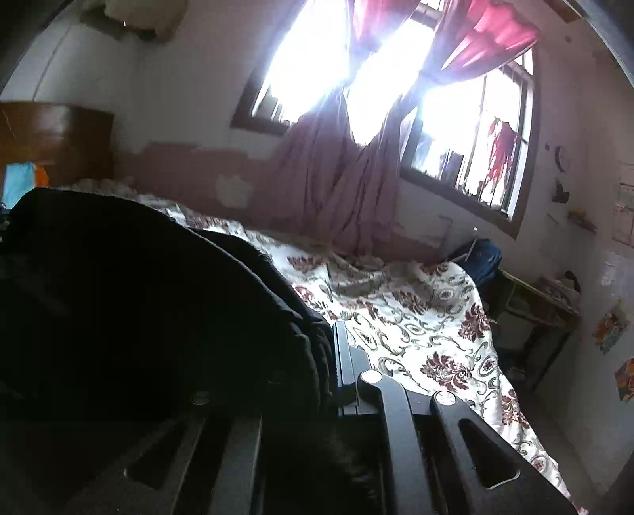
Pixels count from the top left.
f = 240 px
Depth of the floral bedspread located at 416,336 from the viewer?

70.5 cm.

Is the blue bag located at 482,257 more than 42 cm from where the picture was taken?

Yes.

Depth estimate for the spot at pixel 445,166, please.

112.9 cm.

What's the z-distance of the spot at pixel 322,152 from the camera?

102.4 cm.

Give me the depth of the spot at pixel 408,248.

122.0 cm.

